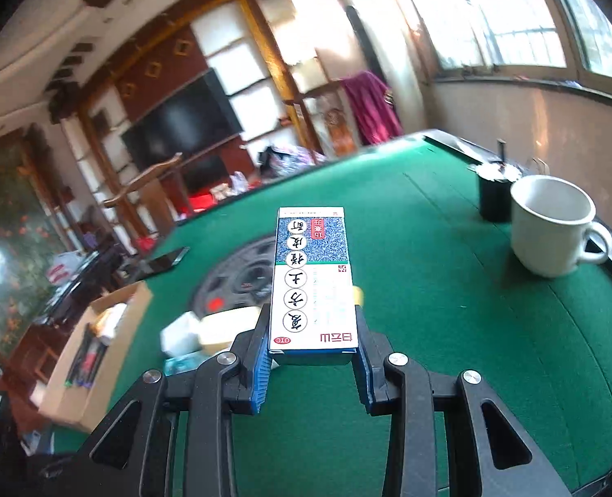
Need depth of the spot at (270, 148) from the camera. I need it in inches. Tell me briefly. The estimated depth of the spot at (270, 148) from the camera is 70.3 inches.
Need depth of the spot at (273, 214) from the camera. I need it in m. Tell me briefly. The camera is separated from the spot at (273, 214) by 0.501 metres.
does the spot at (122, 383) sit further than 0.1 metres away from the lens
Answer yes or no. Yes
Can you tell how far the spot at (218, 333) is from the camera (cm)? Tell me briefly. From the viewpoint of this photo, the spot at (218, 333) is 22.0 centimetres away.
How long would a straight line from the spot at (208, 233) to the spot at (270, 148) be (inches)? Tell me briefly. A string stretched from the spot at (208, 233) to the spot at (270, 148) would measure 55.3 inches.
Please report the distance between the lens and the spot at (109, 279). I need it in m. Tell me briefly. Relative to the camera, the spot at (109, 279) sits at a depth of 1.448 metres.
